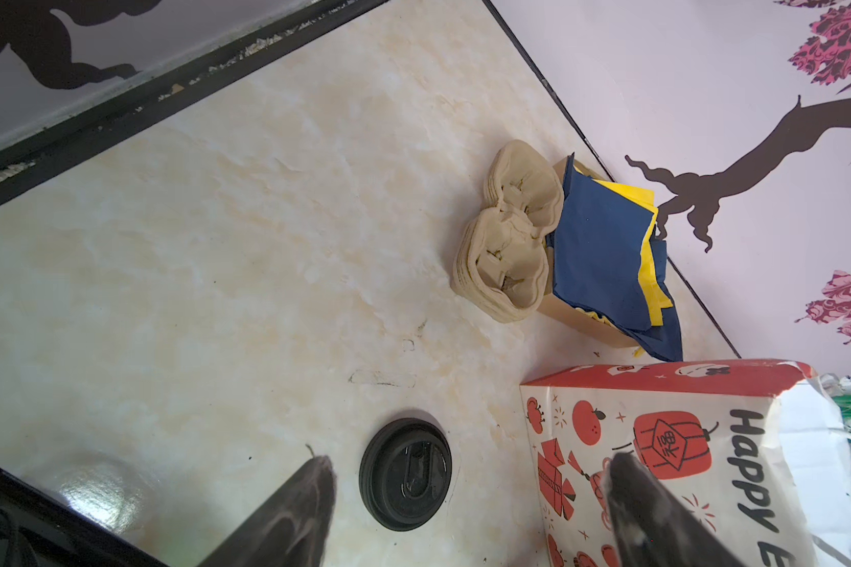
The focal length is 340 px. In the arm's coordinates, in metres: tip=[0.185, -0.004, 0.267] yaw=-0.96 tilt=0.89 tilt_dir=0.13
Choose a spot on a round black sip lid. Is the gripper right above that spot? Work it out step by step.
Round black sip lid: at (406, 467)
Where the gripper would land: (320, 419)
Error right in the picture ≈ 0.074 m
Error up in the picture ≈ -0.039 m
Picture right, in the arm's axes = (cos(yaw), sin(yaw)) = (cos(-0.96), sin(-0.96)) = (0.574, -0.819)
Picture up, in the arm's axes = (-sin(yaw), cos(yaw)) = (0.819, 0.574)
Move = error right × picture right + error up × picture up = 0.074 × (0.574, -0.819) + (-0.039) × (0.819, 0.574) = (0.011, -0.083) m
New position = tip + move = (0.185, -0.004) + (0.011, -0.083) = (0.196, -0.087) m
Distance to move = √(0.011² + (-0.083)²) = 0.084 m
Lined up (within 0.02 m)? 0.084 ≥ 0.02, so no
